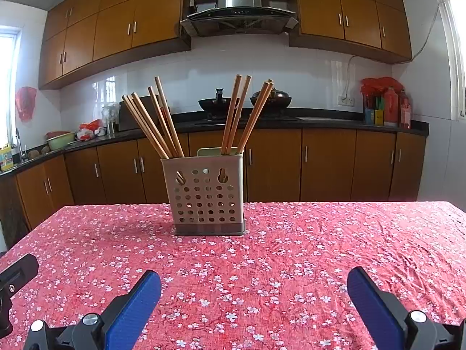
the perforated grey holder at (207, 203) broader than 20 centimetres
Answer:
No
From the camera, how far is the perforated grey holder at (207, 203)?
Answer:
Approx. 37.0 centimetres
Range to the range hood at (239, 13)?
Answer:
Approx. 116.4 centimetres
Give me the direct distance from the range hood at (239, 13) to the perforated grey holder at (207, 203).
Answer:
Approx. 159.0 centimetres
